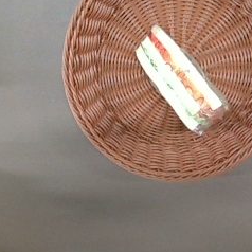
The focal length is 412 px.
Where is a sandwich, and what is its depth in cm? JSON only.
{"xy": [180, 80], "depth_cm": 48.2}
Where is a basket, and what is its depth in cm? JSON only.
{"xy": [102, 111], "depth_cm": 56.9}
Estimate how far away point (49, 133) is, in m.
0.608
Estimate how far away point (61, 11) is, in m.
0.548
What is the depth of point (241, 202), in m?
0.633
